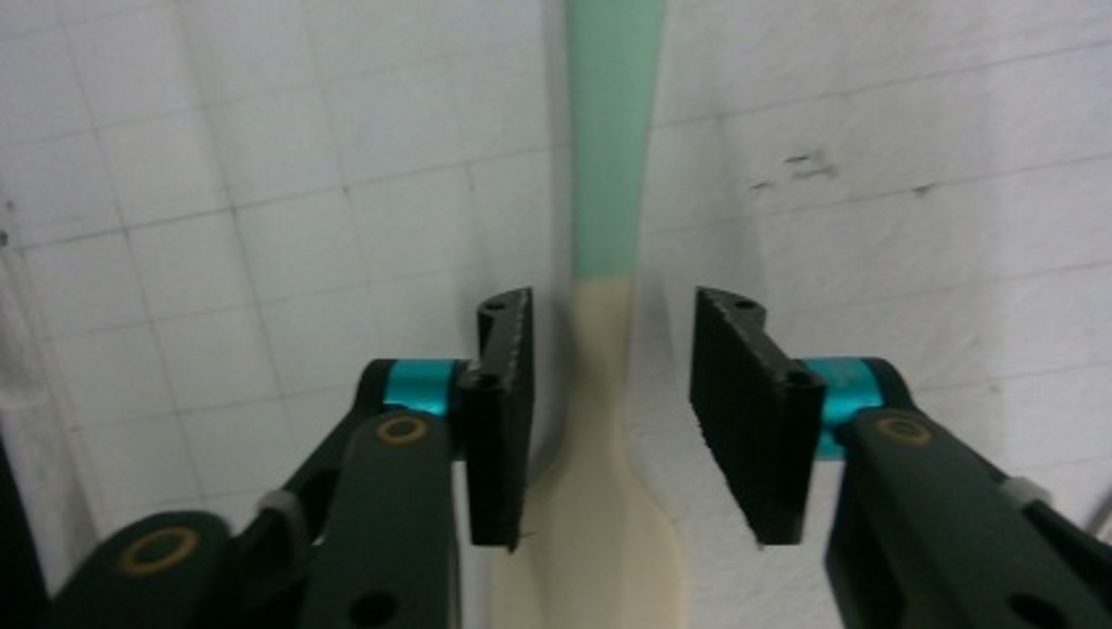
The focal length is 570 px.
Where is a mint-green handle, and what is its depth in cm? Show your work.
Location: (596, 32)
Edge pixels: (573, 140), (646, 140)
Apparent size = 646 − 573 = 73 px
Actual size ≈ 1.4 cm
Depth = focal length × actual size / apparent size = 570 × 1.4 / 73 = 10.9 cm
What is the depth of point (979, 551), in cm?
4.8
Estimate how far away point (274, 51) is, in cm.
10.7
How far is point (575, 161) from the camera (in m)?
0.107
